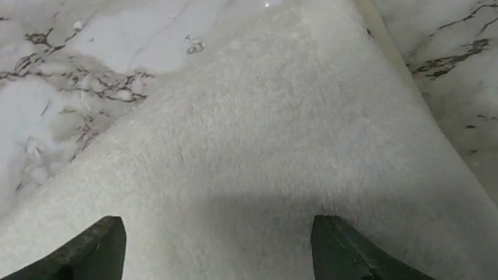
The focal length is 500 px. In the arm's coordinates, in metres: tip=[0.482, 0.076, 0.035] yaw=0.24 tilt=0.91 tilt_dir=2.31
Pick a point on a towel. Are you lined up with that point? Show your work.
Towel: at (288, 134)
Going straight down, the gripper lands at: (242, 218)
Error right in the picture ~ 0.016 m
Error up in the picture ~ 0.027 m
Picture right, in the arm's axes = (cos(yaw), sin(yaw)) = (cos(0.24), sin(0.24)) = (0.971, 0.238)
Picture up, in the arm's axes = (-sin(yaw), cos(yaw)) = (-0.238, 0.971)
Move = error right * picture right + error up * picture up = 0.016 * (0.971, 0.238) + 0.027 * (-0.238, 0.971) = (0.009, 0.030) m
Target = tip + move = (0.482, 0.076) + (0.009, 0.030) = (0.491, 0.106) m
Distance to move = sqrt(0.009**2 + 0.030**2) = 0.031 m
Lined up (within 0.02 m)? 0.031 >= 0.02, so no
